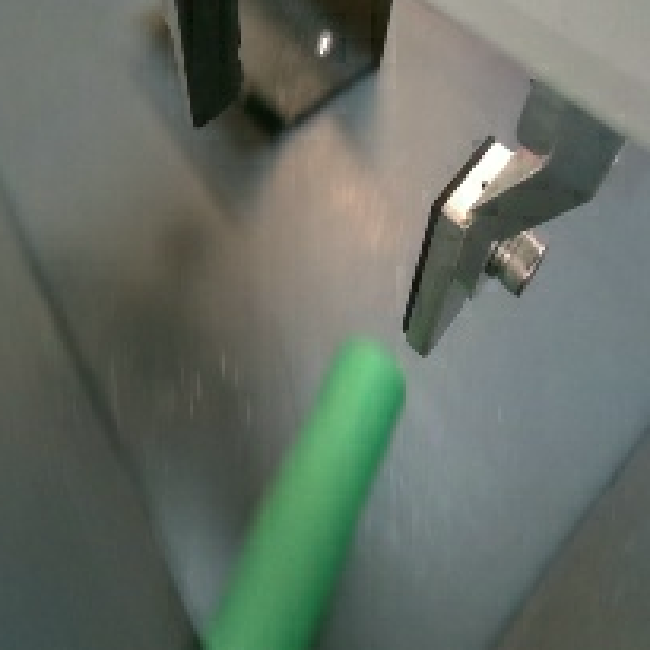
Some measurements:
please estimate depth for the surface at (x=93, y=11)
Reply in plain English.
It's 0.310 meters away.
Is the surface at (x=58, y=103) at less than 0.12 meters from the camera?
No.
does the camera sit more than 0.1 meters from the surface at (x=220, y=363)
Yes.
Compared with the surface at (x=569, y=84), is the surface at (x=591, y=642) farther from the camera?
Yes.
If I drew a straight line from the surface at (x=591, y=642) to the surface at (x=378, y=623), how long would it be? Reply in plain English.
Around 0.070 meters, point to point.
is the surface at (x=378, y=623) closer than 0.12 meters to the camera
No.
